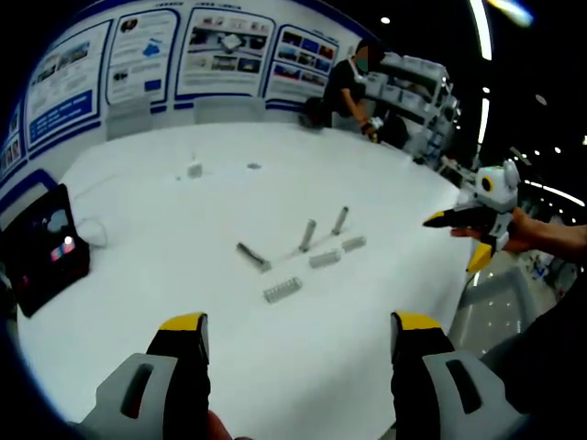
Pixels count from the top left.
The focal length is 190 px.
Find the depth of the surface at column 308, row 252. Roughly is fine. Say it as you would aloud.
thirty-one centimetres
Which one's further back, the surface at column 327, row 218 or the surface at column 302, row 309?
the surface at column 327, row 218
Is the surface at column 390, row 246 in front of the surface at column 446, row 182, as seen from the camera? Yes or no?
yes
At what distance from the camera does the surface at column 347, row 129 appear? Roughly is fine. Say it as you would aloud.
one hundred fifty centimetres
